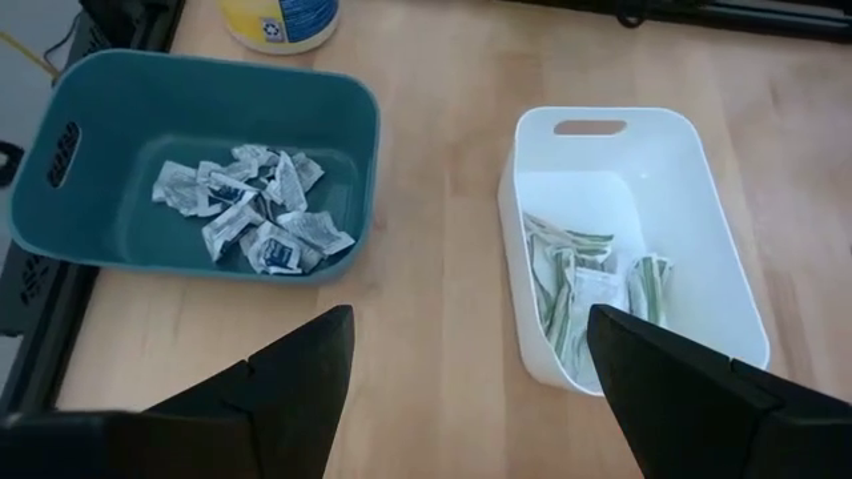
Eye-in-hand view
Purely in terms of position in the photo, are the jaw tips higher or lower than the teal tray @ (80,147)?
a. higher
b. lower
b. lower
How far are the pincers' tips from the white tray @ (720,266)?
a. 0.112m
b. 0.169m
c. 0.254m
c. 0.254m
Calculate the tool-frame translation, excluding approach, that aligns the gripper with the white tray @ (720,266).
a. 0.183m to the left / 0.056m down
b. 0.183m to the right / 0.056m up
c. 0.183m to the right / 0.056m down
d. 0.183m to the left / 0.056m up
c. 0.183m to the right / 0.056m down
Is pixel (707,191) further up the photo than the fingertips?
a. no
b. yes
b. yes
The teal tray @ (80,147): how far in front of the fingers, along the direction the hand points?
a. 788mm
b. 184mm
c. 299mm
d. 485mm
b. 184mm
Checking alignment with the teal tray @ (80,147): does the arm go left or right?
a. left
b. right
a. left
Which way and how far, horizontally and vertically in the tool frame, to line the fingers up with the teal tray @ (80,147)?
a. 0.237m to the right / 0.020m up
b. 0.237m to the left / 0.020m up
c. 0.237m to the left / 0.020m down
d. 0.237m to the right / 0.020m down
b. 0.237m to the left / 0.020m up
